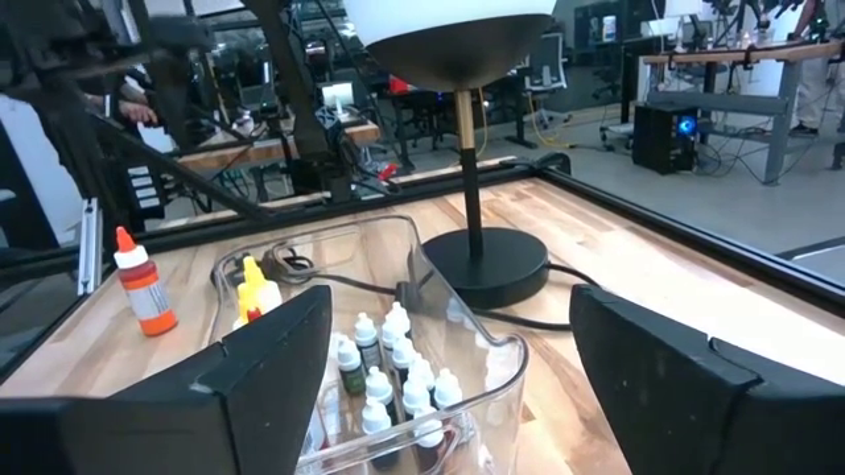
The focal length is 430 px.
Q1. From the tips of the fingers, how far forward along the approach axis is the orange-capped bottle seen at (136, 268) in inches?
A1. 11.8 inches

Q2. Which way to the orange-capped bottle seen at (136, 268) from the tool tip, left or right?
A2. left

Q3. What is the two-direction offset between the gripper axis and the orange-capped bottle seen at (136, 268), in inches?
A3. 11.9 inches left, 4.9 inches down

